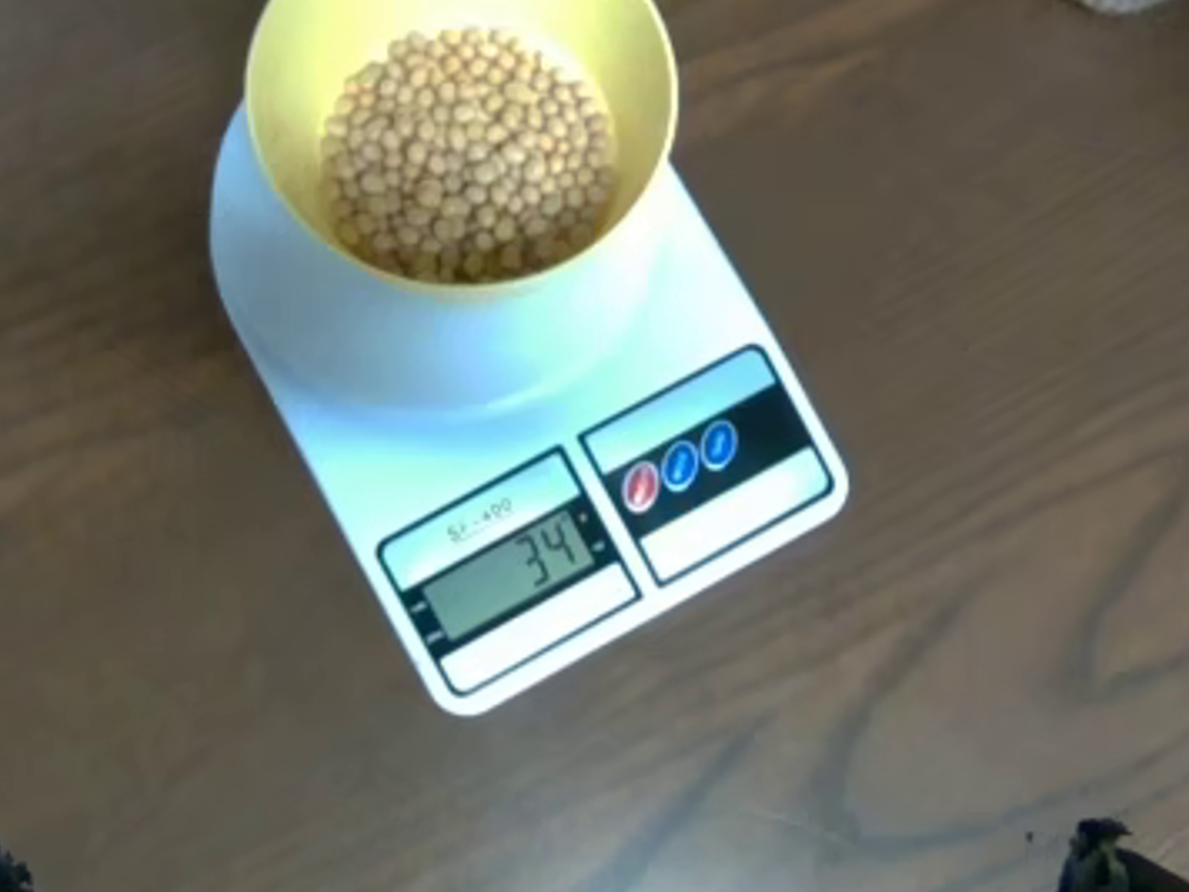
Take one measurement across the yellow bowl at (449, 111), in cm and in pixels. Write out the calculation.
Actual size ≈ 11.9 cm
Edges: (245, 111), (676, 111)
Size in pixels = 676 − 245 = 431 px
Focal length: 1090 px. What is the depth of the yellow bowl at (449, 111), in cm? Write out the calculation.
Distance = focal length × actual size ÷ size in pixels = 1090 × 11.9 ÷ 431 = 30.1 cm
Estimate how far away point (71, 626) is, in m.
0.35
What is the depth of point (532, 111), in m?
0.34
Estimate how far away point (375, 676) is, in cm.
35.4
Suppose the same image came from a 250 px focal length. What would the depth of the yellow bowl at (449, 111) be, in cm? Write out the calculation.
Distance = focal length × actual size ÷ size in pixels = 250 × 11.9 ÷ 431 = 6.9 cm
